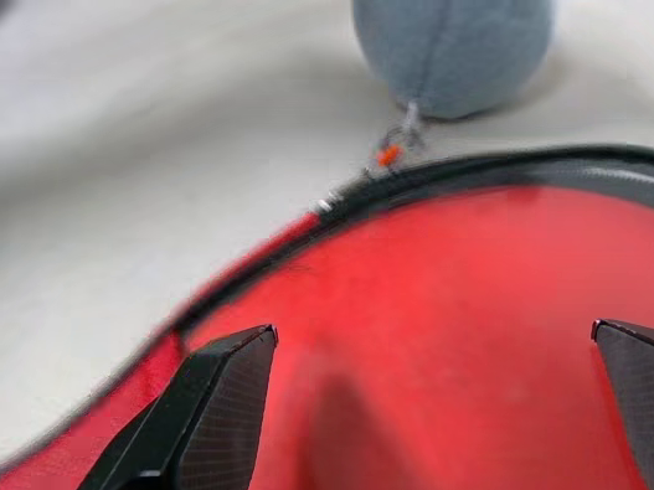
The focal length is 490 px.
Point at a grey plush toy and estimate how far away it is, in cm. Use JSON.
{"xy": [453, 56], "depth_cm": 15.8}
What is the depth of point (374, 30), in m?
0.160
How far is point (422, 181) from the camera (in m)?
0.155
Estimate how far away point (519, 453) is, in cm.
10.3
